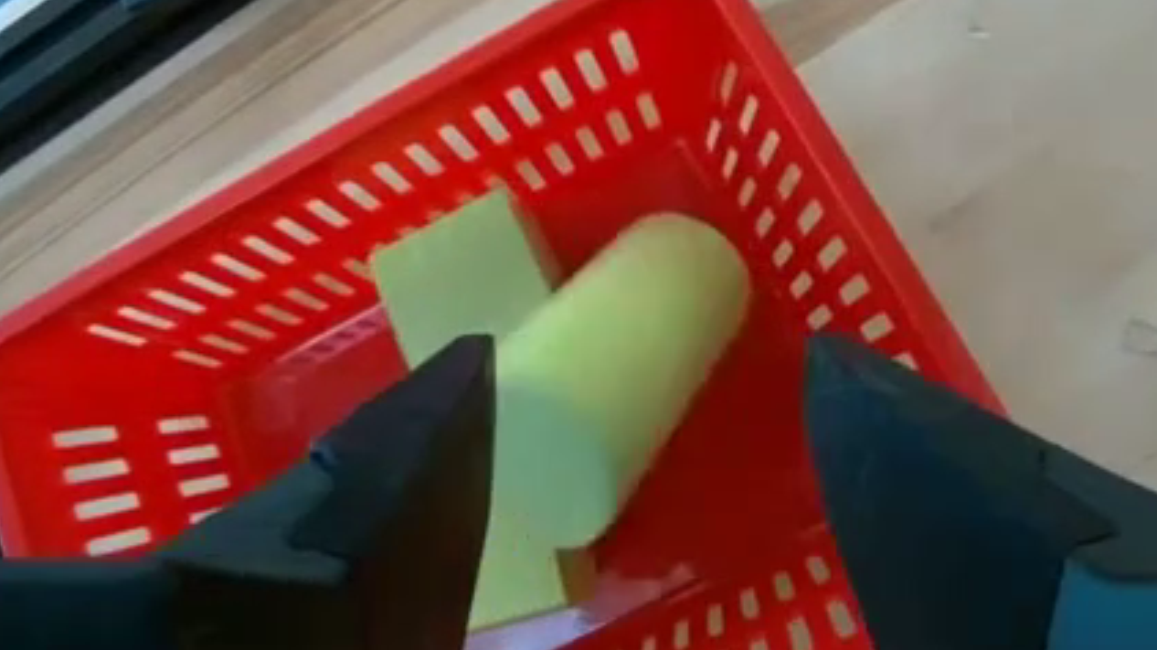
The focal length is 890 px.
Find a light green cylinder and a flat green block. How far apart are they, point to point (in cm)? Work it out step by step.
Light green cylinder: at (615, 368), depth ≈ 14.7 cm
Flat green block: at (451, 272), depth ≈ 17.0 cm
Gap across the image ≈ 3.4 cm
Depth gap = 17.0 − 14.7 = 2.3 cm
Total distance = √(gap across the image² + depth gap²) = √(3.4² + 2.3²) = 4.1 cm
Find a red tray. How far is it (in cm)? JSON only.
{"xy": [190, 316], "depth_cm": 18.0}
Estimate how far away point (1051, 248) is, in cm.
17.9
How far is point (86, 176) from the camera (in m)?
0.230
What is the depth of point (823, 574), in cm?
15.6
